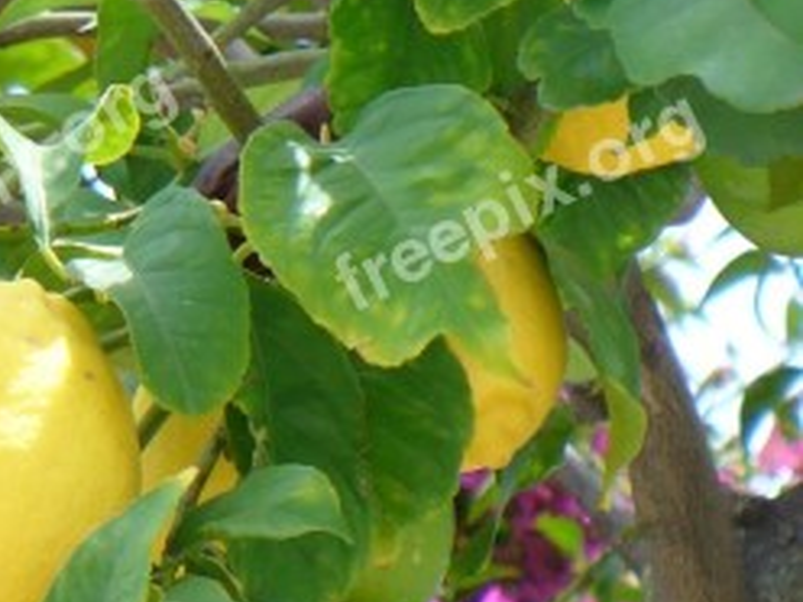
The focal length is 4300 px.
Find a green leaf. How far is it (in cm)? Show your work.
Pixel: (390, 218)
Edge pixels: (267, 260), (529, 173)
Span in pixels = sqrt((529 - 267)^2 + (260 - 173)^2) = 276 px
Real span: about 6.0 cm
Depth = focal length * real span / span in pixels = 4300 * 6.0 / 276 = 93.5 cm
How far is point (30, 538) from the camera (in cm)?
92.0
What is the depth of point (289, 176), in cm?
96.0
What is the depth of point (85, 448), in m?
0.931
